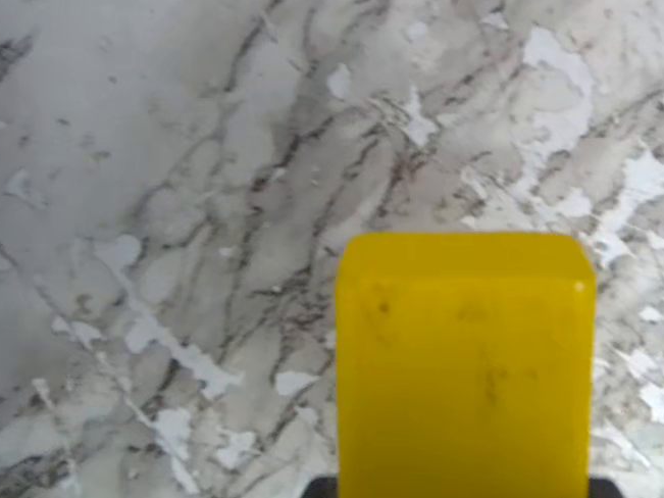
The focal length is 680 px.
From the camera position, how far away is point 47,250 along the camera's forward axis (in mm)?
174

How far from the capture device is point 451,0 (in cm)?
14.5

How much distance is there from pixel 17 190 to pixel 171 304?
1.69 inches

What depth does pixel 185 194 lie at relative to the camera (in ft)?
0.54

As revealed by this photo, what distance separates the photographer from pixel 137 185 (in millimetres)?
167

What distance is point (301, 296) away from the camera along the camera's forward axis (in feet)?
0.54

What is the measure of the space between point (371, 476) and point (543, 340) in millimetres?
25

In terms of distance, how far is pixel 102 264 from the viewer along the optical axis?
0.567ft

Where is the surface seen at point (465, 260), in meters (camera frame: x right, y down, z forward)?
(0.016, 0.001, 0.078)

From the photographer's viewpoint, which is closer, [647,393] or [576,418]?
[576,418]

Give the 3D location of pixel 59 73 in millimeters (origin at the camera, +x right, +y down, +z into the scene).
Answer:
(-61, -38, 165)

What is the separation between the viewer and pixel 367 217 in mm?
159

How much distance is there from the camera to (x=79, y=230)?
0.564ft

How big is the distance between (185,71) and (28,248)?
0.174 ft

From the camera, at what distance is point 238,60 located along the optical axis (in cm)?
15.7

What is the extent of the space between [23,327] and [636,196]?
0.14 metres

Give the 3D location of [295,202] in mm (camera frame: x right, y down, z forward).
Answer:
(-7, -11, 162)

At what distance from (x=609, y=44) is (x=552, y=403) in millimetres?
94

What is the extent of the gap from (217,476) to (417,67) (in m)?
0.10
